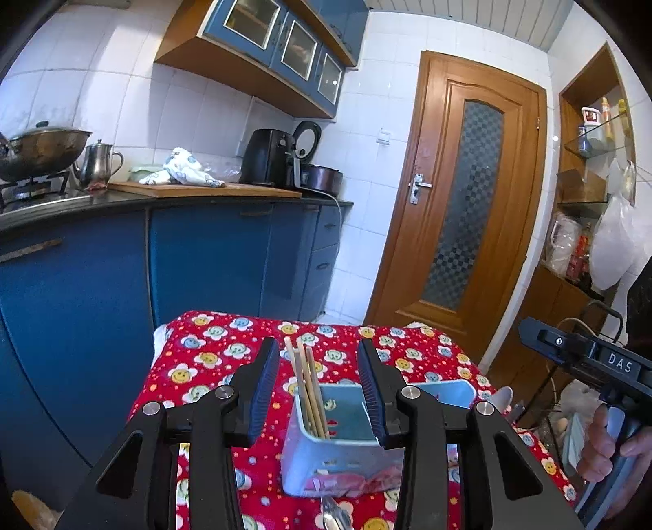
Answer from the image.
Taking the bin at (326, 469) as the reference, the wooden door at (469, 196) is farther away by 103 centimeters.
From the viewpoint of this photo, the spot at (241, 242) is 75 centimeters away.
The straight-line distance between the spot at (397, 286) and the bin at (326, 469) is 140 centimeters.
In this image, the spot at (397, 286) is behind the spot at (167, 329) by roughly 106 centimeters.
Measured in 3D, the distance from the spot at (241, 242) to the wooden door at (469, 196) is 122 centimeters.
